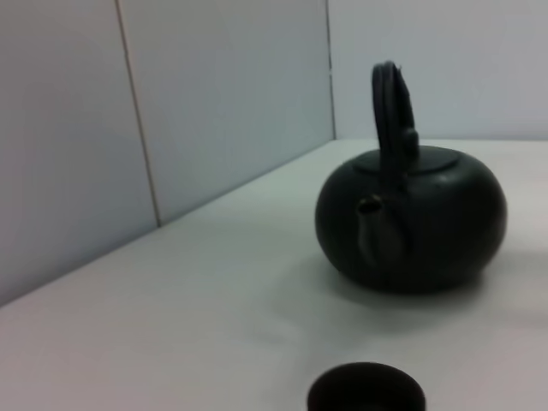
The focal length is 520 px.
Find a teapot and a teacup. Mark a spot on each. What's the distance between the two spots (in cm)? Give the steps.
Teapot: at (410, 223), depth ≈ 32.8 cm
Teacup: at (366, 392), depth ≈ 23.4 cm
Gap in the image plane ≈ 8.6 cm
Depth gap = 32.8 − 23.4 = 9.4 cm
Straight-line distance = √(gap in the image plane² + depth gap²) = √(8.6² + 9.4²) = 12.7 cm
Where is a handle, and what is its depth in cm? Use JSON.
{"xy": [389, 102], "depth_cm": 33.1}
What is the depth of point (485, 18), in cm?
66.4
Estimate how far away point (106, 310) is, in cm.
39.4
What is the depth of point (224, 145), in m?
0.63
